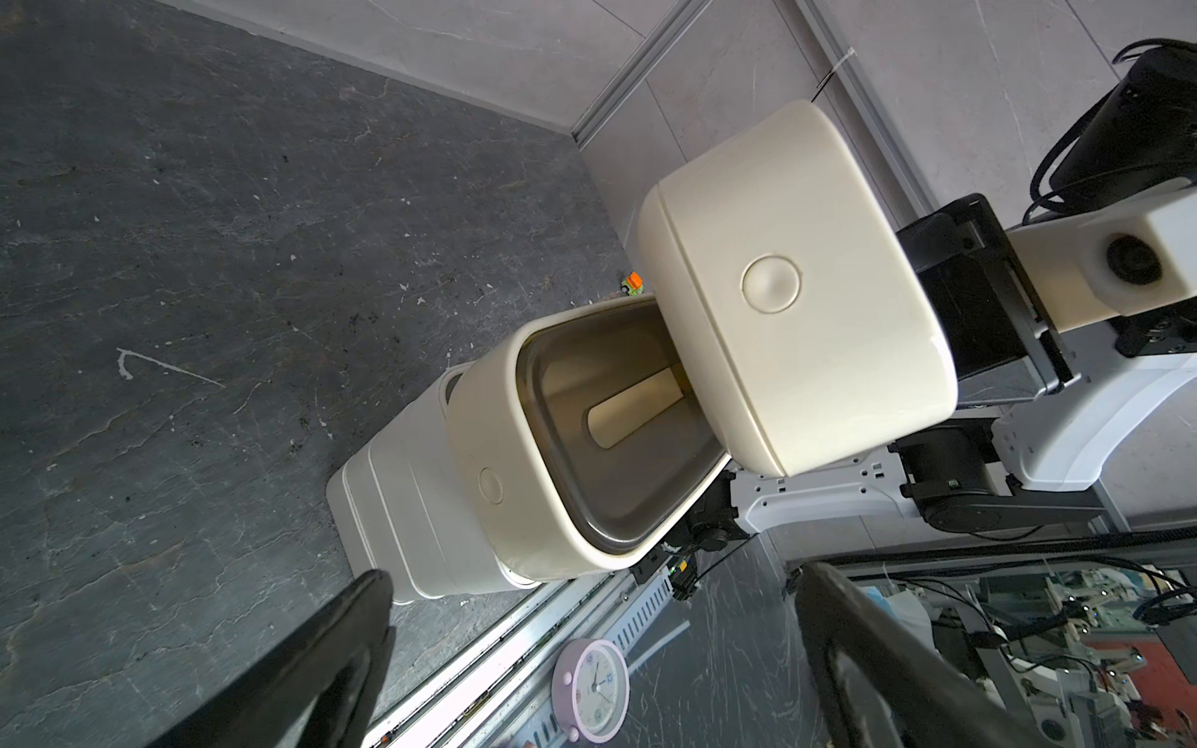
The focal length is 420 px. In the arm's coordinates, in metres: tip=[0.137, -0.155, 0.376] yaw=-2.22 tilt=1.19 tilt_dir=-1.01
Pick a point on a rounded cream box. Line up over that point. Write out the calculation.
Rounded cream box: pixel (490, 465)
Going straight down, the gripper lands at: (283, 636)
Offset right in the image: about 0.015 m
Offset up in the image: about 0.056 m
Image right, in the arm's axes = (cos(yaw), sin(yaw)) = (cos(-2.22), sin(-2.22)) = (-0.605, -0.797)
Image up, in the arm's axes = (-sin(yaw), cos(yaw)) = (0.797, -0.605)
Move = offset right * image right + offset up * image up = 0.015 * (-0.605, -0.797) + 0.056 * (0.797, -0.605) = (0.036, -0.046) m
New position = tip + move = (0.137, -0.155) + (0.036, -0.046) = (0.173, -0.201) m
Length of the move = sqrt(0.036^2 + (-0.046)^2) = 0.058 m
Lined up before moving (within 0.02 m)? 0.058 >= 0.02, so no
